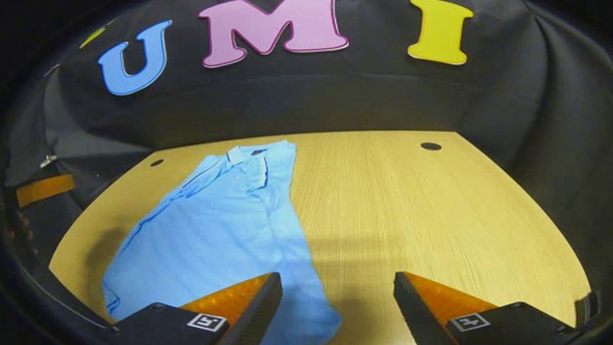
What's the camera depth reading for the tabletop at pixel (436, 225)? [inches]
=> The depth is 10.7 in.
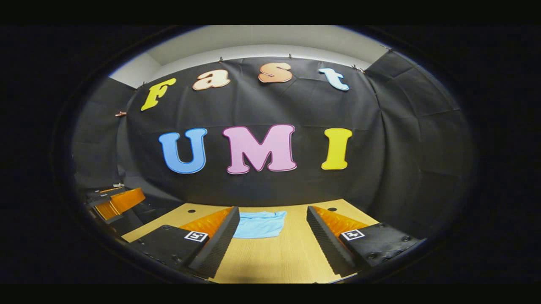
What's the camera depth reading for pixel (286, 178)? [inches]
=> The depth is 27.9 in.
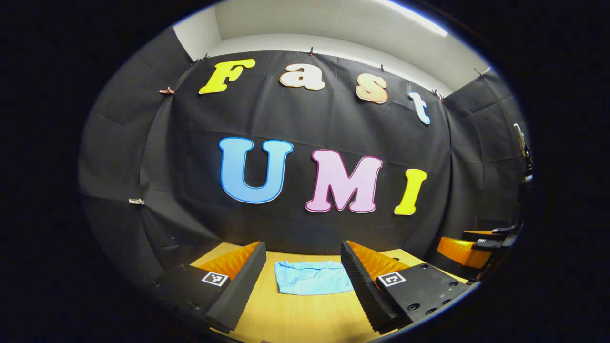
What's the camera depth reading for the light blue shirt at pixel (312, 277)? [inches]
=> The depth is 20.1 in.
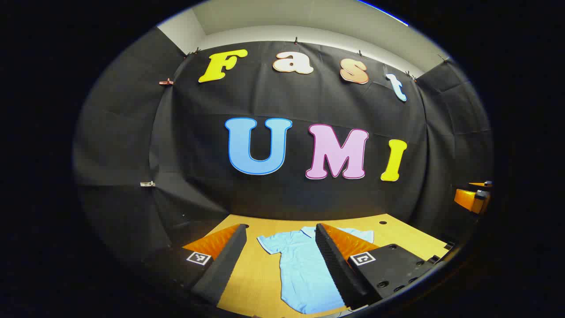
What's the camera depth reading for the black cloth wall at pixel (309, 105)? [inches]
=> The depth is 26.2 in.
